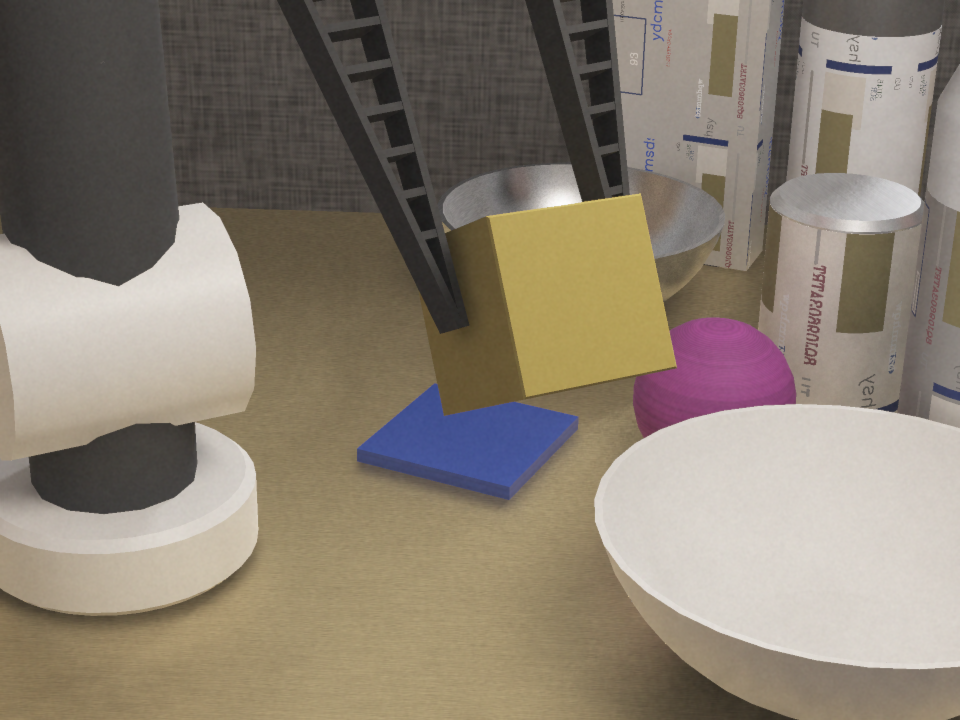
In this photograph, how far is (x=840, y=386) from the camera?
84.7 cm

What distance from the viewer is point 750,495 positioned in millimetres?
747

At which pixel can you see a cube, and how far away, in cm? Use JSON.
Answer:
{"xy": [551, 304], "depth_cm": 35.9}

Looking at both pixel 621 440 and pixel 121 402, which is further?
pixel 621 440

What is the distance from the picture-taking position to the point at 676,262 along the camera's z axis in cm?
93.1

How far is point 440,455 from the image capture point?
0.823 meters

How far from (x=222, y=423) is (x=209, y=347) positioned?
0.175 m

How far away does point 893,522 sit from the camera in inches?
29.21

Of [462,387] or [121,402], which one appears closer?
[462,387]

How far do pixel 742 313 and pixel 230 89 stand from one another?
1.851 feet

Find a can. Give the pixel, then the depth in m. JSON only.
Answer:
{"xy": [841, 285], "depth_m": 0.826}

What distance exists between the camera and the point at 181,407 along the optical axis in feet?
2.310

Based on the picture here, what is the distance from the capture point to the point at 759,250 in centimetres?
107.0

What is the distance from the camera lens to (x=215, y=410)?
0.719 meters

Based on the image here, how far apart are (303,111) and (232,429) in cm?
59.5

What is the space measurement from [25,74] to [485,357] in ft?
1.137

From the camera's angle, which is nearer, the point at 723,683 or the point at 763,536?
the point at 723,683

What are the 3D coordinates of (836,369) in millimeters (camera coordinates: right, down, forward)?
(168, 4, 844)

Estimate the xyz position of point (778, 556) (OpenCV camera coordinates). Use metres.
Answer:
(0.123, 0.081, 0.740)
